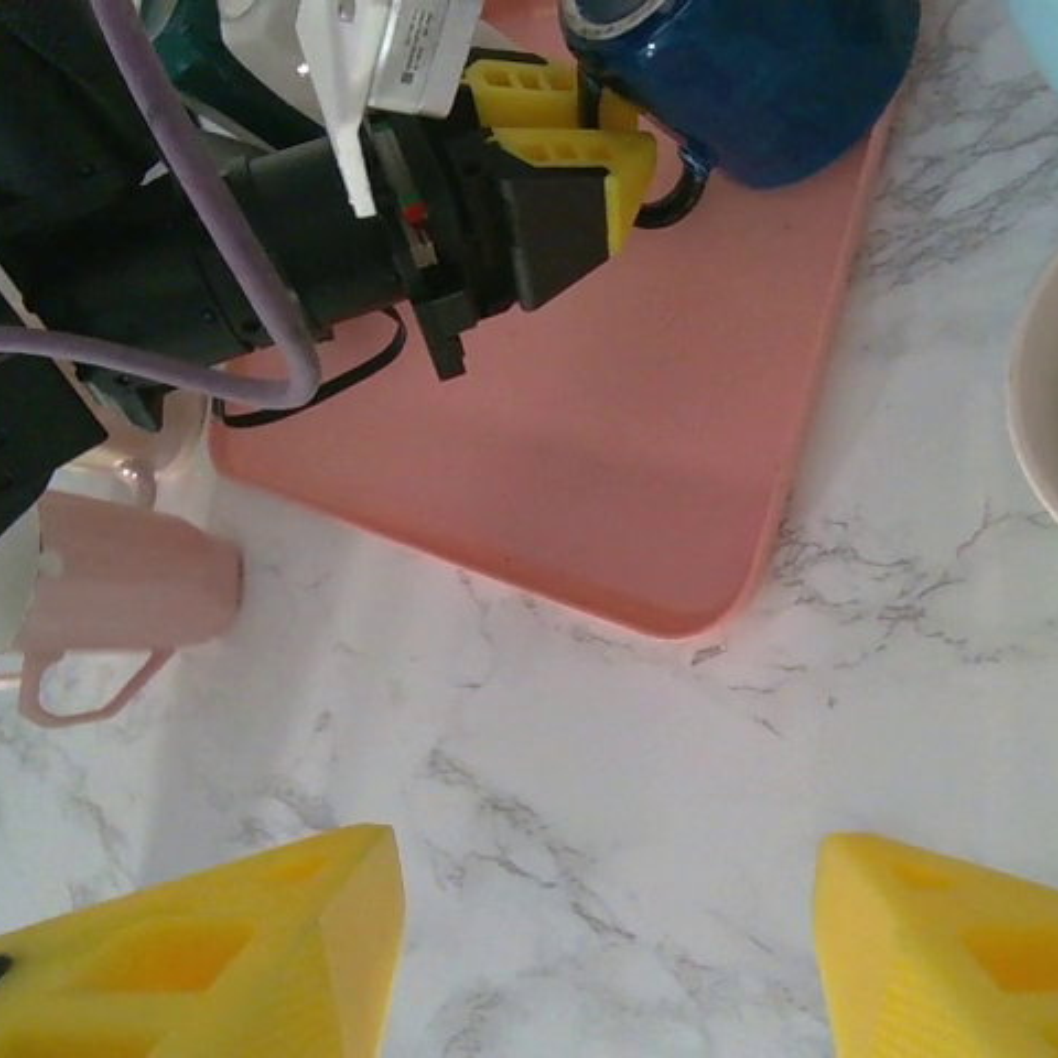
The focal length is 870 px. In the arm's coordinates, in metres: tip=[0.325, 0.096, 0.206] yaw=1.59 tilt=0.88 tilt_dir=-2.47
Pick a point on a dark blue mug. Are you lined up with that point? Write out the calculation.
Dark blue mug: pixel (768, 87)
Spot straight below the gripper: (1013, 788)
Offset right in the image ≈ -0.037 m
Offset up in the image ≈ 0.209 m
Image right, in the arm's axes = (cos(yaw), sin(yaw)) = (cos(1.59), sin(1.59)) = (-0.019, 1.000)
Image up, in the arm's axes = (-sin(yaw), cos(yaw)) = (-1.000, -0.019)
Move = offset right * image right + offset up * image up = -0.037 * (-0.019, 1.000) + 0.209 * (-1.000, -0.019) = (-0.208, -0.041) m
New position = tip + move = (0.325, 0.096) + (-0.208, -0.041) = (0.117, 0.055) m
Distance to move = sqrt((-0.208)^2 + (-0.041)^2) = 0.212 m
Lined up (within 0.02 m)? 0.212 >= 0.02, so no
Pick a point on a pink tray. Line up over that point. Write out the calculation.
Pink tray: pixel (611, 452)
Spot straight below the gripper: (1013, 788)
Offset right in the image ≈ -0.136 m
Offset up in the image ≈ 0.125 m
Image right, in the arm's axes = (cos(yaw), sin(yaw)) = (cos(1.59), sin(1.59)) = (-0.019, 1.000)
Image up, in the arm's axes = (-sin(yaw), cos(yaw)) = (-1.000, -0.019)
Move = offset right * image right + offset up * image up = -0.136 * (-0.019, 1.000) + 0.125 * (-1.000, -0.019) = (-0.122, -0.138) m
New position = tip + move = (0.325, 0.096) + (-0.122, -0.138) = (0.203, -0.042) m
Distance to move = sqrt((-0.122)^2 + (-0.138)^2) = 0.184 m
Lined up already (within 0.02 m)? 0.184 >= 0.02, so no
